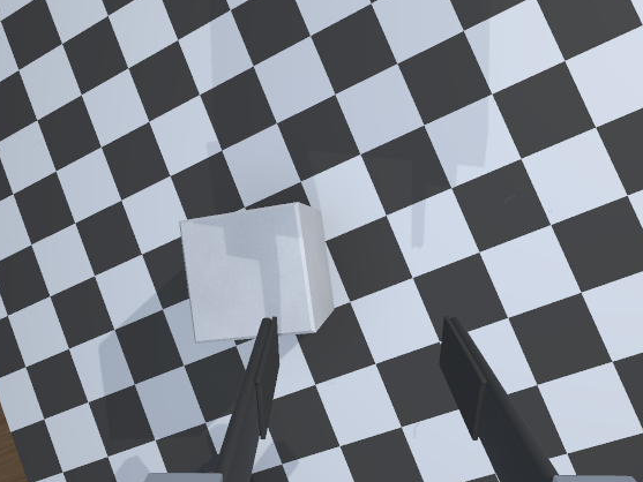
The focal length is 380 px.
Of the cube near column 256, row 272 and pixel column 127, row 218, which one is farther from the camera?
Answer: pixel column 127, row 218
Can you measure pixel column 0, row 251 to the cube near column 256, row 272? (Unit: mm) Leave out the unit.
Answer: 182
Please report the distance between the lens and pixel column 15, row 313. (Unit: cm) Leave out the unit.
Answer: 21.7
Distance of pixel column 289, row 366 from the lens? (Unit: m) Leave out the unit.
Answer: 0.187
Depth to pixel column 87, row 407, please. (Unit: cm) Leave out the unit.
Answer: 20.8
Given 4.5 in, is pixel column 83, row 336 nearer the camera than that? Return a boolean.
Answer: False
